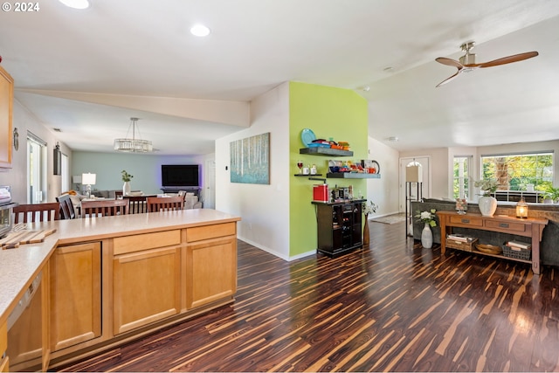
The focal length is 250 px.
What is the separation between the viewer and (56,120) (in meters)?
4.60

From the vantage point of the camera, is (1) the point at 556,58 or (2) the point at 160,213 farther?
(1) the point at 556,58

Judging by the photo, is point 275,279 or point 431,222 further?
point 431,222

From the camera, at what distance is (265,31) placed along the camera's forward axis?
234cm

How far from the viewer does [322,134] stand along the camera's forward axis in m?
4.28

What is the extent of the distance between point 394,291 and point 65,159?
9705mm

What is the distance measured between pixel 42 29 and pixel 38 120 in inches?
139

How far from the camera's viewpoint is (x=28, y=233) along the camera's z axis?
177cm

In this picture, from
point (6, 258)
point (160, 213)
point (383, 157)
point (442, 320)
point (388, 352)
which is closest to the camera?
point (6, 258)

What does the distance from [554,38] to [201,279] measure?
483cm

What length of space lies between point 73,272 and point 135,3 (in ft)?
6.37

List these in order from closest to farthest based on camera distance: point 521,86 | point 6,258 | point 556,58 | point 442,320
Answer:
point 6,258
point 442,320
point 556,58
point 521,86

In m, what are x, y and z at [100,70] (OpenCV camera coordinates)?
(-1.99, -1.29, 2.81)

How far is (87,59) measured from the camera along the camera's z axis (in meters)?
2.56

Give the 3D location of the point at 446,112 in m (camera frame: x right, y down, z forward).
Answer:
(3.51, -1.56, 5.34)

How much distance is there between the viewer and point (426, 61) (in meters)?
3.51

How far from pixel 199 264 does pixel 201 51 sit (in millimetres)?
2100

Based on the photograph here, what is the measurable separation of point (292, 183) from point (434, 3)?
257 cm

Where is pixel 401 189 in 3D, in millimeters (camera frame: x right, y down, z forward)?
(4284, 123, 8938)

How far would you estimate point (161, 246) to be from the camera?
2.07 m

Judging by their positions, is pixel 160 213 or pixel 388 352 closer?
pixel 388 352

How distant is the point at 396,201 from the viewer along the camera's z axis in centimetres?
875

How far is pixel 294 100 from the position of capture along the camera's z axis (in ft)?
12.8
